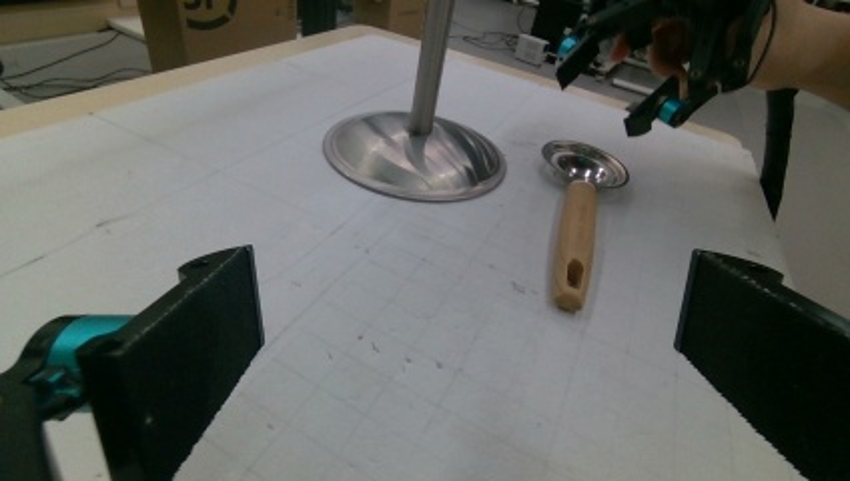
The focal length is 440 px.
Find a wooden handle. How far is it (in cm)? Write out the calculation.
Position in the image: (576, 229)
Edge pixels: (557, 244), (591, 249)
Size in the image = sqrt((591 - 557)^2 + (249 - 244)^2) = 34 px
Physical size ≈ 2.1 cm
Depth = focal length * physical size / size in the image = 440 * 2.1 / 34 = 27.2 cm
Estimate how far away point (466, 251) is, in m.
0.272
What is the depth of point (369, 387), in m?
0.187
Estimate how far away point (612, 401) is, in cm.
20.0
